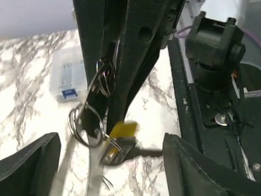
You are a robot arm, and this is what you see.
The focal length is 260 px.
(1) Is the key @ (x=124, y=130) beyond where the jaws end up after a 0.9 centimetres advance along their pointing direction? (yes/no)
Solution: Yes
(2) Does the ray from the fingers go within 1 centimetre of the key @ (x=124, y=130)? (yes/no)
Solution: No
